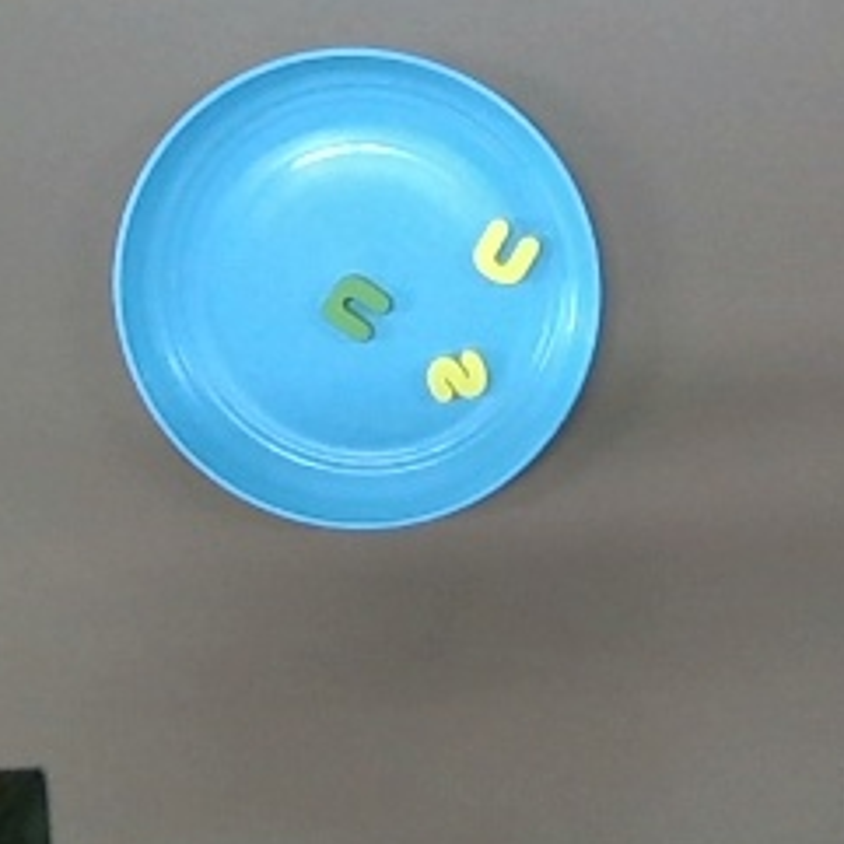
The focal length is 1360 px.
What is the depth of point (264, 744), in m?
0.603
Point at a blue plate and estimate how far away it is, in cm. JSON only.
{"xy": [323, 341], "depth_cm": 57.2}
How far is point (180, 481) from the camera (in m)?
0.587
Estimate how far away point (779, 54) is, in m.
0.561
